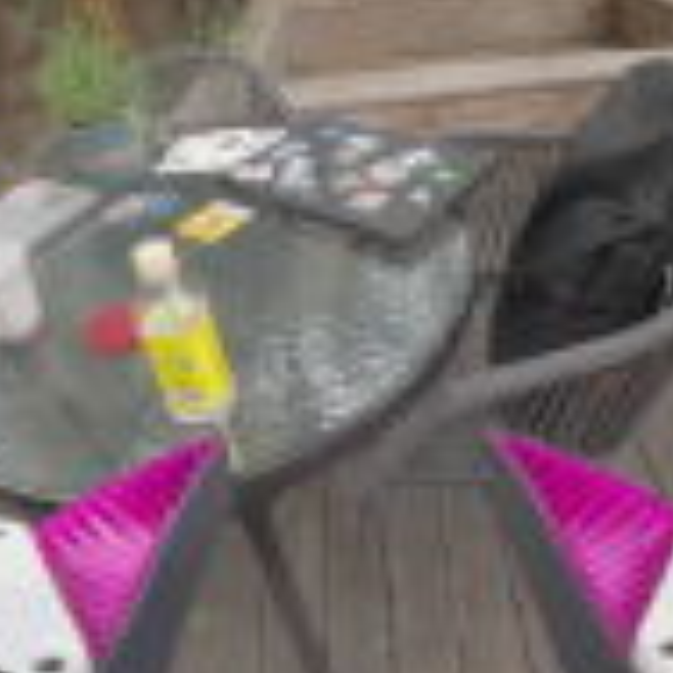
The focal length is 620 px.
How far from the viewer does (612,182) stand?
2.292 feet

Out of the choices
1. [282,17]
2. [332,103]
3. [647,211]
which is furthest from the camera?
[282,17]

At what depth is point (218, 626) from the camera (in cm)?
112.6

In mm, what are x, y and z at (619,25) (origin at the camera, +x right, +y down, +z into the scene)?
(1792, -1877, 3278)

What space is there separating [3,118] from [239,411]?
3507 mm

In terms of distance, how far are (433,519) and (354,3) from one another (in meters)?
3.061

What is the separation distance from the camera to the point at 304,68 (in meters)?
3.507

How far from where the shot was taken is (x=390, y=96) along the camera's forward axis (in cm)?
196.0

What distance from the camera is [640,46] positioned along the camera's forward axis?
308.4 cm

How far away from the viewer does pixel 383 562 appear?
47.81 inches

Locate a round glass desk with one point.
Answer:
(60, 390)

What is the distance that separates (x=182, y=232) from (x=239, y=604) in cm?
76.1

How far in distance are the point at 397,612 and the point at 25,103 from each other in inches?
132.05

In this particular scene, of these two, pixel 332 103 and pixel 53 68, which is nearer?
pixel 53 68

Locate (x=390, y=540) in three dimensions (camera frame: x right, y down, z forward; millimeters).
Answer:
(105, 429, 1249)

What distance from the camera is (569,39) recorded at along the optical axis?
3.439m

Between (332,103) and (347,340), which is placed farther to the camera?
(332,103)

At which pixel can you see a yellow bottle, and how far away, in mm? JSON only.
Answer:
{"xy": [189, 340], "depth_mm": 495}

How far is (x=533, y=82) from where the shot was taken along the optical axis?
190.3 centimetres
